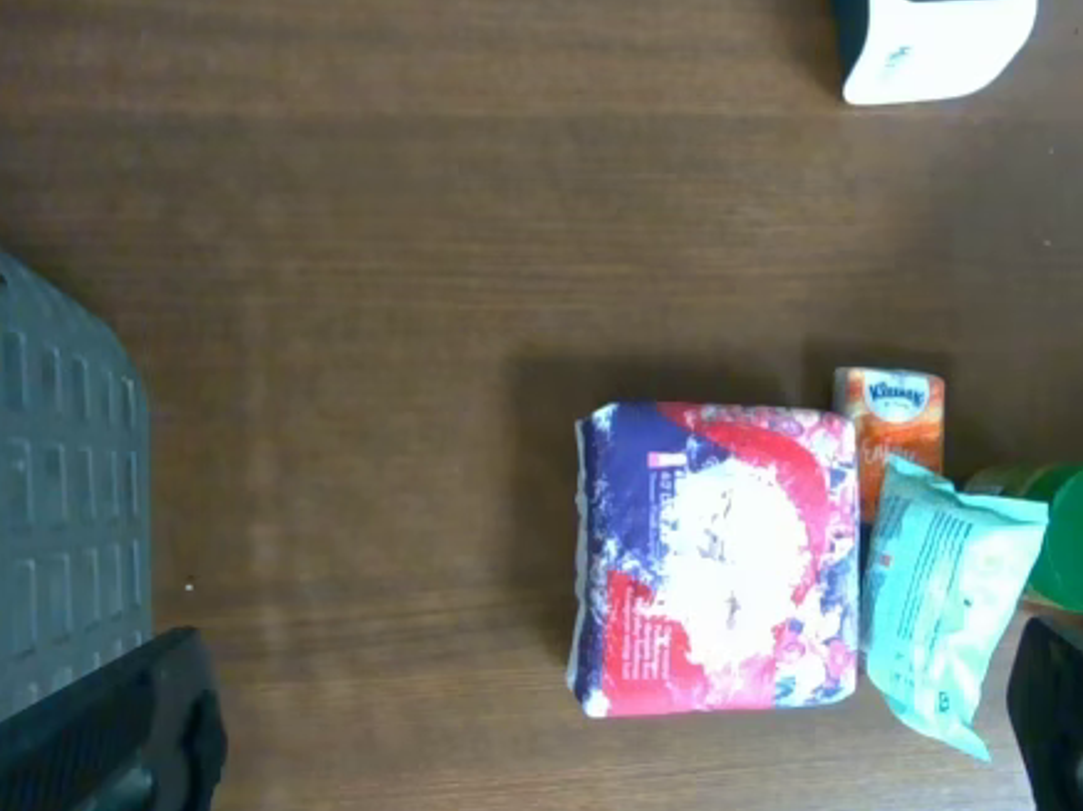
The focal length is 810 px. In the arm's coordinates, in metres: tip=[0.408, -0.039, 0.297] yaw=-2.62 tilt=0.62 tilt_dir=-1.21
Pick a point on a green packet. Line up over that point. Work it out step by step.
Green packet: at (955, 541)
Spot straight below the gripper: (547, 547)
Offset right in the picture ≈ 0.174 m
Offset up in the picture ≈ 0.005 m
Picture right, in the arm's axes = (cos(yaw), sin(yaw)) = (cos(-2.62), sin(-2.62)) = (-0.867, -0.498)
Picture up, in the arm's axes = (-sin(yaw), cos(yaw)) = (0.498, -0.867)
Move = offset right × picture right + offset up × picture up = 0.174 × (-0.867, -0.498) + 0.005 × (0.498, -0.867) = (-0.148, -0.091) m
Target = tip + move = (0.408, -0.039) + (-0.148, -0.091) = (0.260, -0.130) m
Distance to move = √((-0.148)² + (-0.091)²) = 0.174 m
Lined up already (within 0.02 m)? 0.174 ≥ 0.02, so no
